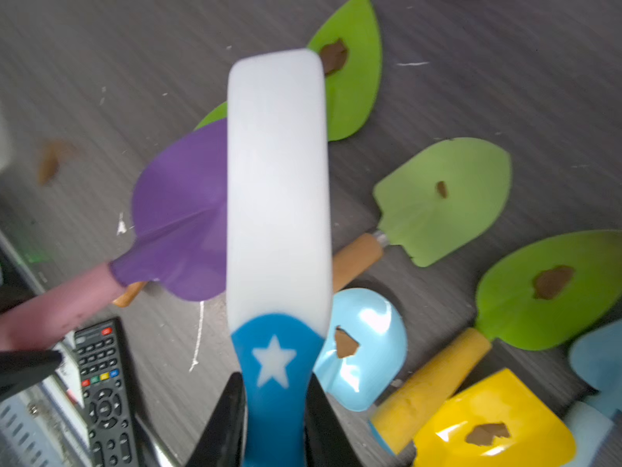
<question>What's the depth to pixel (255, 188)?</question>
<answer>About 0.085 m from the camera.</answer>
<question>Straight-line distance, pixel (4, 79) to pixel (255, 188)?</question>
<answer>Approximately 0.385 m.</answer>
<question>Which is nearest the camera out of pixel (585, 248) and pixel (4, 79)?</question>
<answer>It's pixel (585, 248).</answer>
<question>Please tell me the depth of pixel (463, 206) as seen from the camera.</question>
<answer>Estimated at 0.214 m.</answer>
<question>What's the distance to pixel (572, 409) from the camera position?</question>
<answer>Maybe 0.207 m.</answer>
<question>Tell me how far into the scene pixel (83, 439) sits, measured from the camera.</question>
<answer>It's 0.224 m away.</answer>
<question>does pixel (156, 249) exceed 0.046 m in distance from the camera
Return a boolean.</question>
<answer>true</answer>
